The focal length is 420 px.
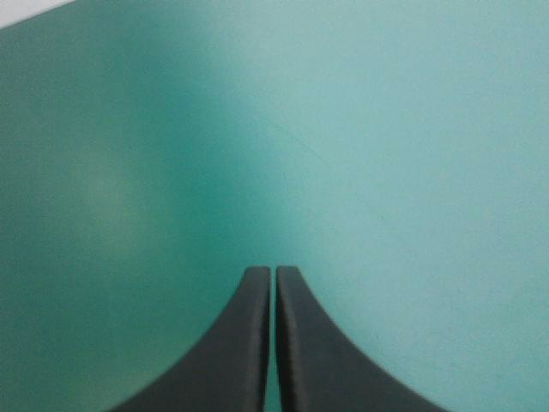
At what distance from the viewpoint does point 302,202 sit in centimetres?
40.2

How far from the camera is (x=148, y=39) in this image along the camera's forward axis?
491 millimetres

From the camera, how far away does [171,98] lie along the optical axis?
0.462 metres

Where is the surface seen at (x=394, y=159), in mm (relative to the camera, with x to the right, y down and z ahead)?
(116, -24, 402)

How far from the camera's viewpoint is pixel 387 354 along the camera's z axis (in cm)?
34.9

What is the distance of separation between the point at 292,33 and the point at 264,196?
7.41 inches

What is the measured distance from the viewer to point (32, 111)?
0.485m

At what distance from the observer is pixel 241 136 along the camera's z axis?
1.426 feet

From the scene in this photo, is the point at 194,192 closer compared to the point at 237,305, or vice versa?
the point at 237,305

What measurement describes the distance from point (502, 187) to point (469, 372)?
0.157 meters

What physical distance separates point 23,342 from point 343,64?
412 mm

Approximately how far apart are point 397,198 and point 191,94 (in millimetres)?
240

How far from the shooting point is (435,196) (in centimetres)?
38.1

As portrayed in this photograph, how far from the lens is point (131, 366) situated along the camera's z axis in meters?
0.377

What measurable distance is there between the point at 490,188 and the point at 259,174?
208 mm

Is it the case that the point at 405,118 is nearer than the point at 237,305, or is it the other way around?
the point at 237,305

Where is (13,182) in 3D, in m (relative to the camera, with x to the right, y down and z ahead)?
(-0.275, -0.003, 0.458)

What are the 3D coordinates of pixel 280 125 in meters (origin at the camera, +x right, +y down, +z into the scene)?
(0.010, -0.060, 0.431)

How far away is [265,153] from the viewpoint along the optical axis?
16.71 inches

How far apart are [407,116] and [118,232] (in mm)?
305
